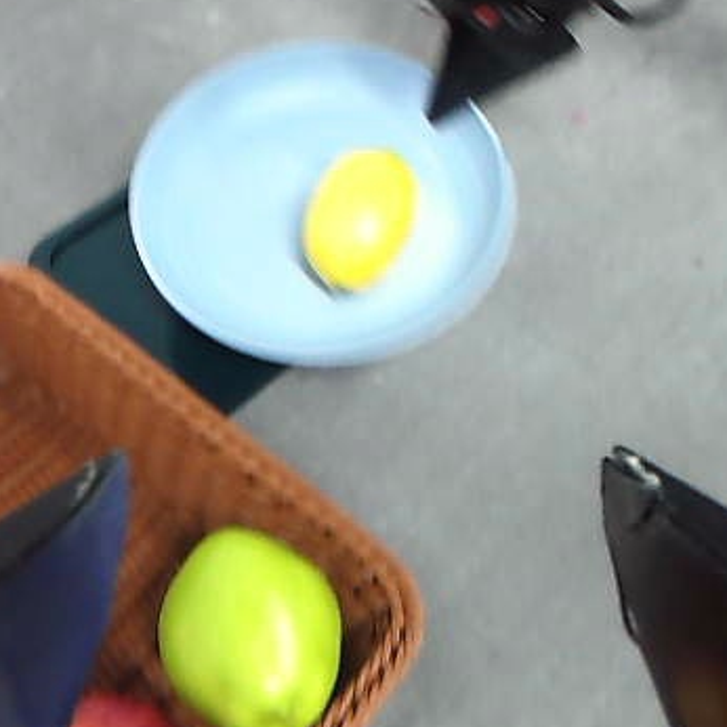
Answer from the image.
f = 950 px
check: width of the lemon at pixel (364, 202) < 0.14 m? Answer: yes
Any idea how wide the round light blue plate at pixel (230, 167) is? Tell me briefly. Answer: I'd say 0.224 m.
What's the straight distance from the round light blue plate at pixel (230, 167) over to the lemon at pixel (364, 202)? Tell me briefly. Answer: That's roughly 0.112 m.
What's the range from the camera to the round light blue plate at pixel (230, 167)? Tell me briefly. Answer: About 0.600 m.
